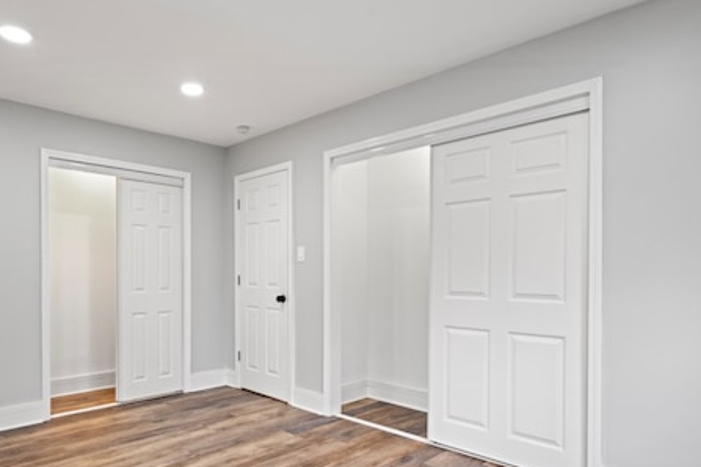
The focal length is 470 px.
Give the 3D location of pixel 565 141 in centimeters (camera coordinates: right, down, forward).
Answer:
(118, -50, 288)

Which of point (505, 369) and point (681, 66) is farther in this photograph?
point (505, 369)

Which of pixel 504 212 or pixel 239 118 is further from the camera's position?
pixel 239 118

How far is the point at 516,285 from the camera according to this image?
2.99 m

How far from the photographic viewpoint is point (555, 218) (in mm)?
2874

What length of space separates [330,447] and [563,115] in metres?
2.52

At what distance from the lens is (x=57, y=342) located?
14.5 feet

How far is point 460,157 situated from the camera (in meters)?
3.29

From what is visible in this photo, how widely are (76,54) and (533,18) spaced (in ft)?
8.69

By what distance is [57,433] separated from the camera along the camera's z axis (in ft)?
10.5

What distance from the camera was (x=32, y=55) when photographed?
277 centimetres

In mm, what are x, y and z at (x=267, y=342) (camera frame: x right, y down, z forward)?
(-815, 1061, 4426)

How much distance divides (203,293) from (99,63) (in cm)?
247

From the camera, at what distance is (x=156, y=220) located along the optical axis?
442 cm

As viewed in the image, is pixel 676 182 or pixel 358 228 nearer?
pixel 676 182

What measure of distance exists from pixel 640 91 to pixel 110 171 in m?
3.90

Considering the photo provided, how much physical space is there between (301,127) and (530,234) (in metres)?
2.22

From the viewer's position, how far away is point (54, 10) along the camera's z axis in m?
2.33

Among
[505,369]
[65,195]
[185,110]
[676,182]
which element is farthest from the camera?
[65,195]

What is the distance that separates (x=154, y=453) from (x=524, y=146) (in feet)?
10.0

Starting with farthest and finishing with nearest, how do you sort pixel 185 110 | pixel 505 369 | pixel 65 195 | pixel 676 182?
pixel 65 195 > pixel 185 110 > pixel 505 369 > pixel 676 182

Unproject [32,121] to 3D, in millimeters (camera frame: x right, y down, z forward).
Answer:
(-2563, -903, 3561)

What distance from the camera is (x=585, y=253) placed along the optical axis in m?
2.75
